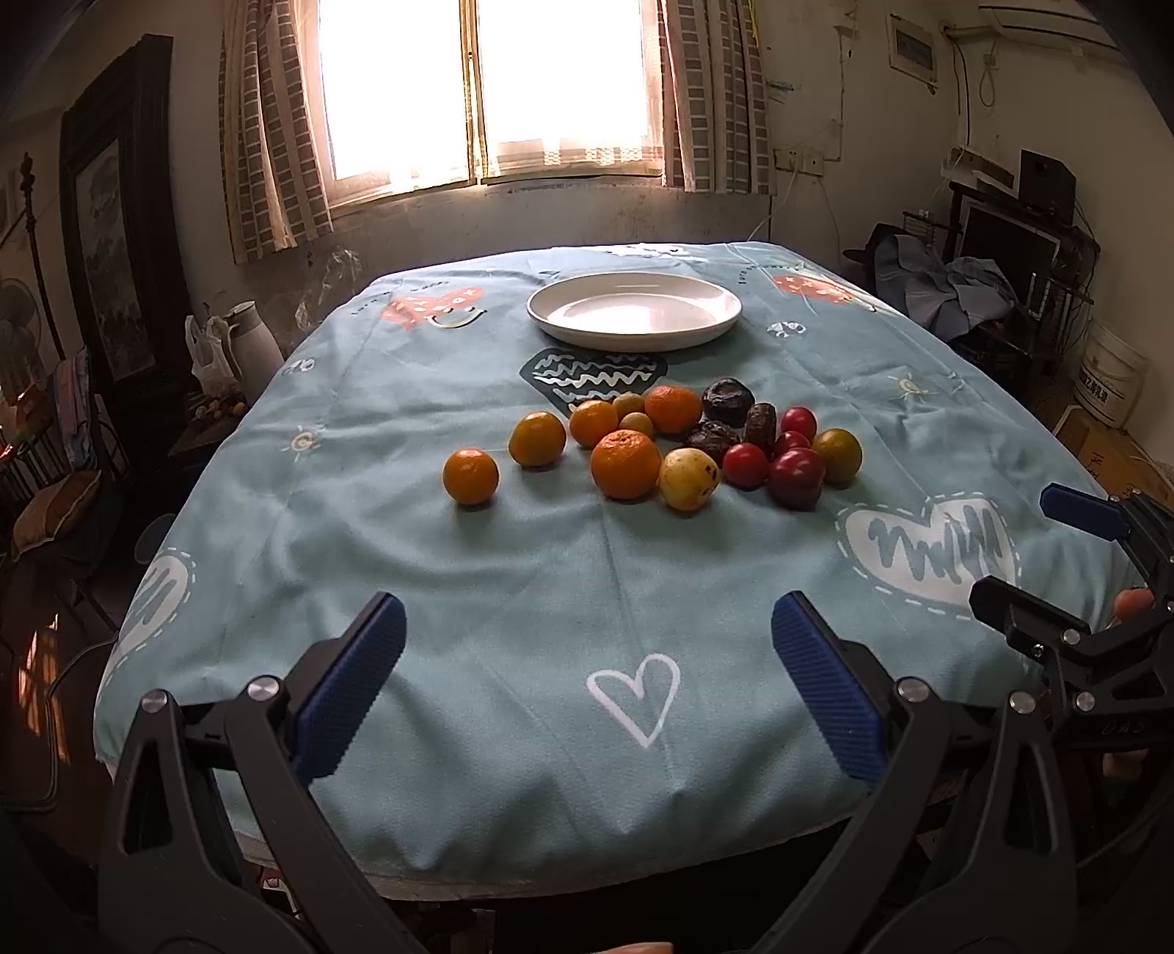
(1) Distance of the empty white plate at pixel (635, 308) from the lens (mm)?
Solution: 552 mm
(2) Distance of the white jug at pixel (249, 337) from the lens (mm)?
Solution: 841 mm
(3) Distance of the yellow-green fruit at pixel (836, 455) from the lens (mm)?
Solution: 280 mm
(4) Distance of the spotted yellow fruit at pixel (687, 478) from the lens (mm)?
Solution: 269 mm
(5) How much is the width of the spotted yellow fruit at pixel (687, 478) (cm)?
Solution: 3.7 cm
